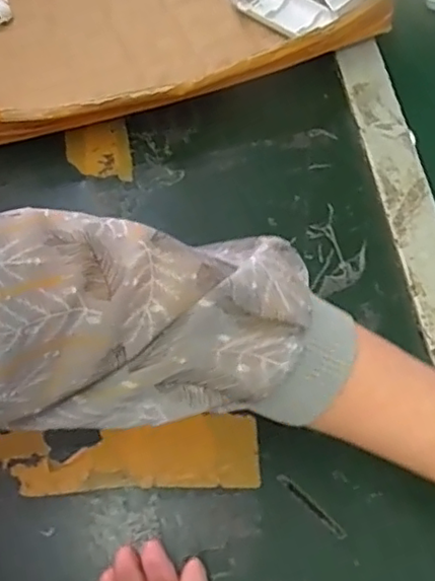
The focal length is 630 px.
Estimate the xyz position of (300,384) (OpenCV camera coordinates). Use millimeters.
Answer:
(39, 44, 308)

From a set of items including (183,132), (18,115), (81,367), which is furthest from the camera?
(183,132)

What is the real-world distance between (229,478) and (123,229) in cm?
19.0

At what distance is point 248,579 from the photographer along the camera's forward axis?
1.278 ft

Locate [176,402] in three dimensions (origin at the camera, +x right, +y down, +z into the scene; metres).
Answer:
(-0.019, 0.051, 0.300)

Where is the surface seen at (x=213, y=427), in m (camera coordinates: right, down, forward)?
(-0.003, 0.088, 0.420)

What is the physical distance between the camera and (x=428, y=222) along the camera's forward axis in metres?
0.480

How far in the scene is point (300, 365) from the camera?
30.4 centimetres

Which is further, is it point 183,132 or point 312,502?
point 183,132

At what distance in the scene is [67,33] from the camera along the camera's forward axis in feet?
1.747

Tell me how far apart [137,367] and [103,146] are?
25.9cm

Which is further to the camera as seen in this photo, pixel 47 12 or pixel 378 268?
pixel 47 12

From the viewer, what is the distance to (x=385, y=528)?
40.3 cm

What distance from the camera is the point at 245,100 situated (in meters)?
0.516

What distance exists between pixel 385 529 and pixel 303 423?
0.127 meters

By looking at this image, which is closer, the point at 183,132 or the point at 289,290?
the point at 289,290

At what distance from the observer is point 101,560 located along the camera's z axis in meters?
0.386

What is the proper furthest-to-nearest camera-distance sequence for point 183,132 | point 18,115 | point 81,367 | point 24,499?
point 183,132, point 18,115, point 24,499, point 81,367

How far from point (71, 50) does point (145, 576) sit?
0.411 metres

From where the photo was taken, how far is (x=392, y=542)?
0.400m

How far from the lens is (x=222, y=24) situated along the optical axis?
53.5 centimetres

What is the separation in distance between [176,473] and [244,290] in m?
0.163

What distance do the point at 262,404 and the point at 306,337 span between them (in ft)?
0.127
